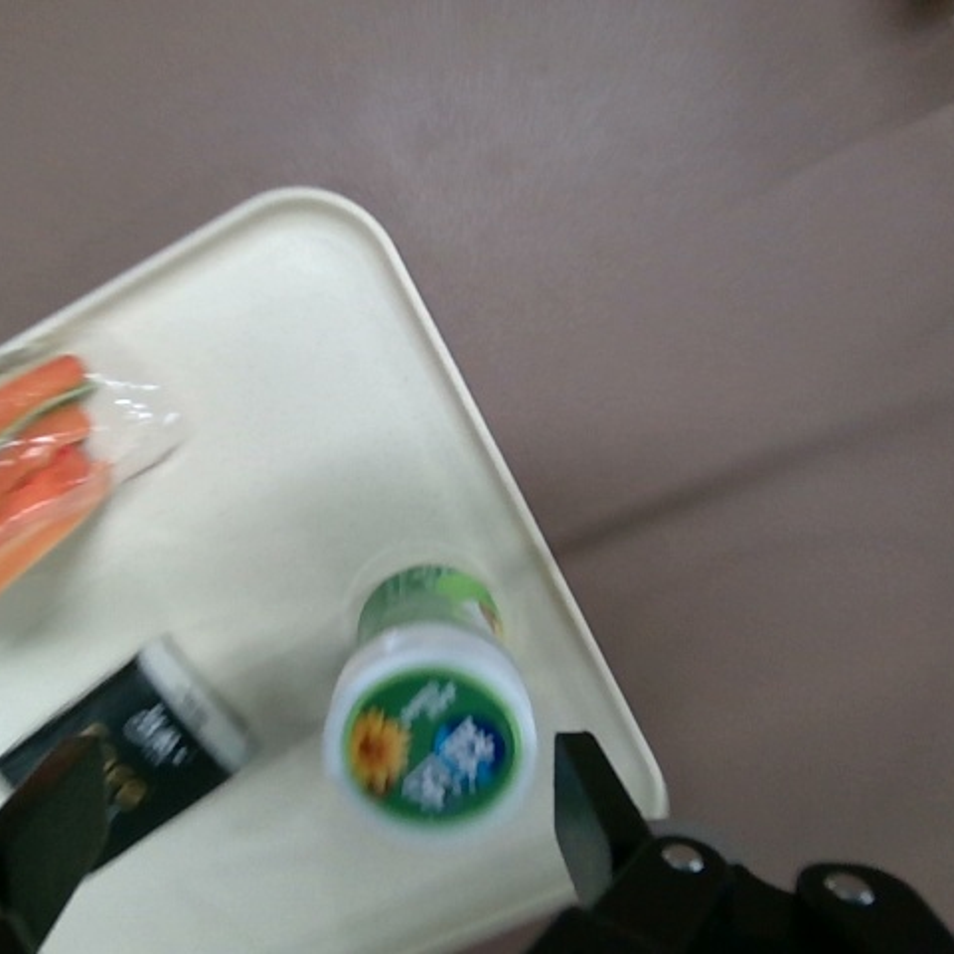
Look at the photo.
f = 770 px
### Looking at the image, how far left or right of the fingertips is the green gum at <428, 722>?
0.8 inches to the right.

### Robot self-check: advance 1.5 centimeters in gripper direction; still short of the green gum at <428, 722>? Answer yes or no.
Yes.

